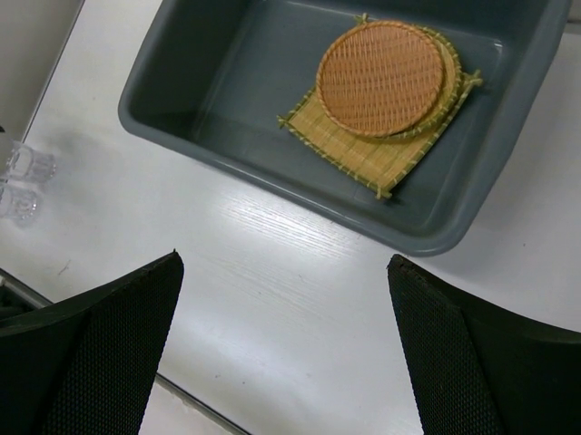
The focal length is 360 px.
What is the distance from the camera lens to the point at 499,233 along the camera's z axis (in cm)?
46.8

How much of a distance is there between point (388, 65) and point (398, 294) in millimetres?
482

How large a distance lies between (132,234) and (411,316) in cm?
64.2

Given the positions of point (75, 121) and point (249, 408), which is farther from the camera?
point (75, 121)

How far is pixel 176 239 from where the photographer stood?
2.052ft

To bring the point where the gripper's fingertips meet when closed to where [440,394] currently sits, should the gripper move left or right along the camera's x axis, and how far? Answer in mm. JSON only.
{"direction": "right", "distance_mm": 43}

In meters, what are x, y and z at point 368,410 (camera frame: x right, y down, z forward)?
(0.095, 0.267, 0.482)

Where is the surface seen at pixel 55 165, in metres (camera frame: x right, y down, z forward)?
(-0.521, -0.107, 0.757)

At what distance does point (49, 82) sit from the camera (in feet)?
2.662

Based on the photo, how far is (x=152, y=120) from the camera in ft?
1.830

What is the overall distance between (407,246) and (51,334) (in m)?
0.332

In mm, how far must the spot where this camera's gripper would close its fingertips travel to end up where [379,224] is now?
248

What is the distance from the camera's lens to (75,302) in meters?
0.092

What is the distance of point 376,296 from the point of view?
0.503 m

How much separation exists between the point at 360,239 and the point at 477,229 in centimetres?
15.8

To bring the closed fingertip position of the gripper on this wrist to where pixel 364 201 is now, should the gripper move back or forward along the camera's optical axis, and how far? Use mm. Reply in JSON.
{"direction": "forward", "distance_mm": 377}

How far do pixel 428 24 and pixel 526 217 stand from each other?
31.9 centimetres

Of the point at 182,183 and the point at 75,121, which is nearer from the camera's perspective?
the point at 182,183

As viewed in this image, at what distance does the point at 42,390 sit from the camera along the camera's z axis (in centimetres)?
6.9

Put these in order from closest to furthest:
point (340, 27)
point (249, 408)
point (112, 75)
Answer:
point (249, 408) → point (340, 27) → point (112, 75)

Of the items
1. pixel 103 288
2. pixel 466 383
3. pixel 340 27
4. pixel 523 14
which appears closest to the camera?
pixel 466 383

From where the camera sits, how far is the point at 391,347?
19.13 inches

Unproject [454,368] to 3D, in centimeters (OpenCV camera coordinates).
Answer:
(3.8, 3.7, 8.5)

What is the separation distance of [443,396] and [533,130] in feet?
1.663

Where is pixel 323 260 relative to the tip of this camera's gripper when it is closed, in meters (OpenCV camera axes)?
(0.043, 0.049, 0.386)

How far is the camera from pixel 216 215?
608mm

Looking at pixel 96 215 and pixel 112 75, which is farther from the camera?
pixel 112 75
